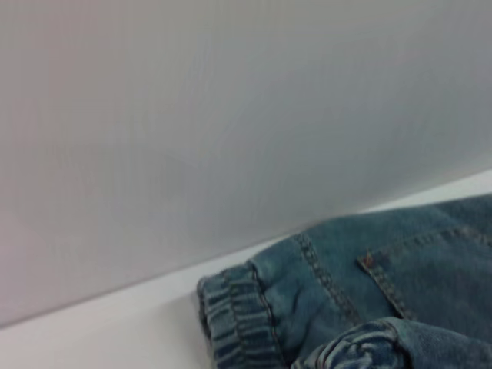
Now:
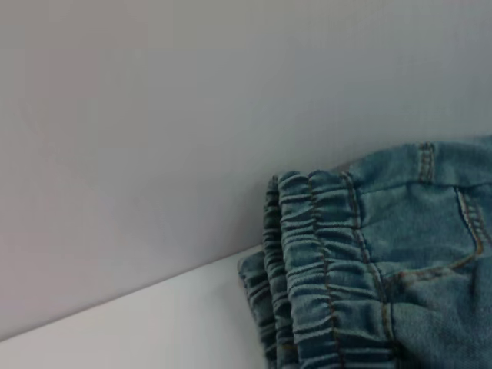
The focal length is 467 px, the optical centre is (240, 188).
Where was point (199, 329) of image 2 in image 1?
[160, 337]
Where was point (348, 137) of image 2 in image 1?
[298, 184]
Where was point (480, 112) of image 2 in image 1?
[395, 172]
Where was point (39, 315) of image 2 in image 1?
[12, 319]
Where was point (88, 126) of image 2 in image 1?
[100, 165]
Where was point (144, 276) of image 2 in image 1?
[112, 287]
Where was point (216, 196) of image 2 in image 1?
[187, 224]
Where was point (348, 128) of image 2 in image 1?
[299, 178]
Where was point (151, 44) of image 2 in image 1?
[165, 107]
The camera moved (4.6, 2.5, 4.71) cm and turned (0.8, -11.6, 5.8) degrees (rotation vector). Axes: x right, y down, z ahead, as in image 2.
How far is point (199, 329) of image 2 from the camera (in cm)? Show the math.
In image 1: (160, 337)
Lens distortion: small
Corrected for the turn = (160, 337) rotated by (-0.8, 11.6, -5.8) degrees = (271, 345)
Parallax in x = 271 - 199 = 72 px
Pixels from centre = 271 - 240 = 31 px
Depth = (focal length × move right - pixels from centre × move ahead) / parallax = (467 × 4.6 - 31 × 4.71) / 72 = (2148.2 - 146.01) / 72 = 2002.19 / 72 = 27.8 cm
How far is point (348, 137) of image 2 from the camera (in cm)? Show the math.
In image 1: (298, 184)
Lens distortion: small
Corrected for the turn = (298, 184) rotated by (-0.8, 11.6, -5.8) degrees = (397, 179)
Parallax in x = 397 - 348 = 49 px
Pixels from centre = 397 - 240 = 157 px
Depth = (focal length × move right - pixels from centre × move ahead) / parallax = (467 × 4.6 - 157 × 4.71) / 49 = (2148.2 - 739.47) / 49 = 1408.73 / 49 = 28.7 cm
